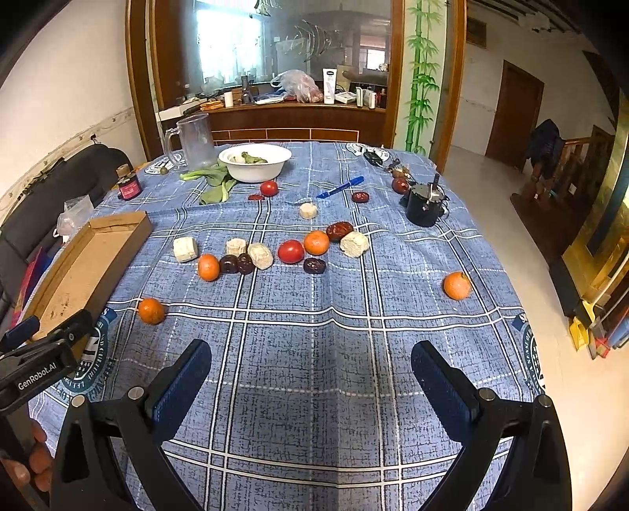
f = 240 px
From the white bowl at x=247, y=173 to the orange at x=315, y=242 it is 23.5 centimeters.
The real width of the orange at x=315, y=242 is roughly 3.3 centimeters.
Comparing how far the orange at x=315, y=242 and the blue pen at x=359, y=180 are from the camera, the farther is the blue pen.
